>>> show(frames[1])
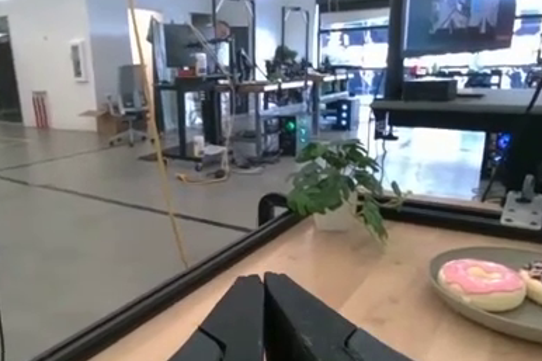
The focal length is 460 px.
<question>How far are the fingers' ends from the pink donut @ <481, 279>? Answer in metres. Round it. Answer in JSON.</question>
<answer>{"value_m": 0.44}</answer>
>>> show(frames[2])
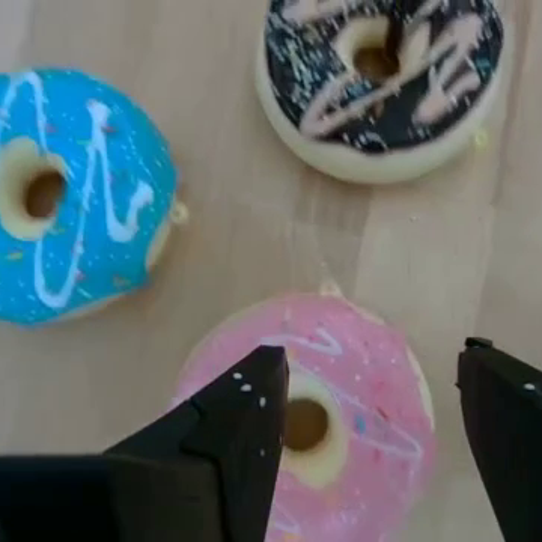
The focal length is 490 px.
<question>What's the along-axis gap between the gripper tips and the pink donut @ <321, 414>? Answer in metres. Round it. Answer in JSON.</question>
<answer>{"value_m": 0.03}</answer>
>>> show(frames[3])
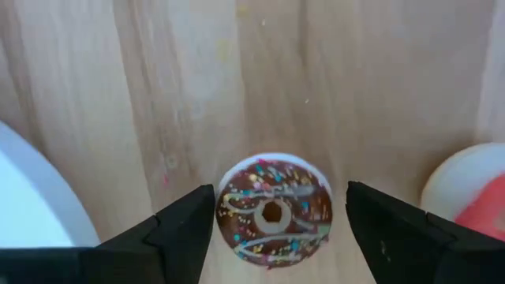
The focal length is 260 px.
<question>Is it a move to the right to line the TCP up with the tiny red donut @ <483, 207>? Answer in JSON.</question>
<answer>{"value": true}</answer>
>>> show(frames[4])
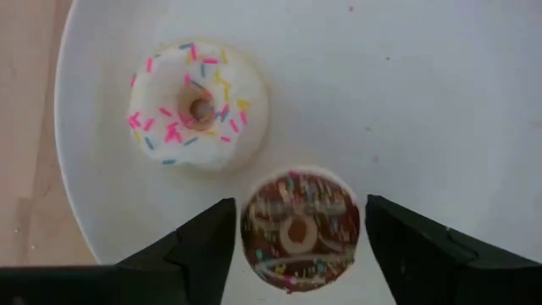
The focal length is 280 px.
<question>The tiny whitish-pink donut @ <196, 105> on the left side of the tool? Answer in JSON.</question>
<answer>{"value": true}</answer>
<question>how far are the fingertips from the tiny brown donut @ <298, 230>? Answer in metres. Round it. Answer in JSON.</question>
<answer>{"value_m": 0.02}</answer>
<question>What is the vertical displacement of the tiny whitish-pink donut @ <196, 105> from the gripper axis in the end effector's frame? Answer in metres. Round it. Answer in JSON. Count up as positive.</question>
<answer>{"up_m": 0.04}</answer>
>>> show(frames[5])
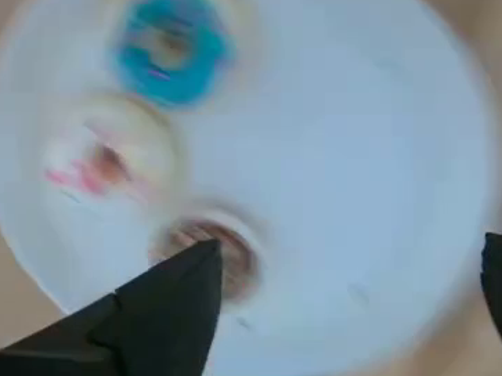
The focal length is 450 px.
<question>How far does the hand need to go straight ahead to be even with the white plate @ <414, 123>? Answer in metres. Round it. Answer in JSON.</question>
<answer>{"value_m": 0.07}</answer>
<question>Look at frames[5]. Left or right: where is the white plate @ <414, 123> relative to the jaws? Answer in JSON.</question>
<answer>{"value": "right"}</answer>
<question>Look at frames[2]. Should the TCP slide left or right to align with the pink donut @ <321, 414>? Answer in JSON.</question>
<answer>{"value": "left"}</answer>
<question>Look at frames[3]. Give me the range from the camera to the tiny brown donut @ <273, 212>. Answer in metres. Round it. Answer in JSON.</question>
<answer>{"value_m": 0.10}</answer>
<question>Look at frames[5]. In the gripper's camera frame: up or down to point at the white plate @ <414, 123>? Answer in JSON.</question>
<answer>{"value": "up"}</answer>
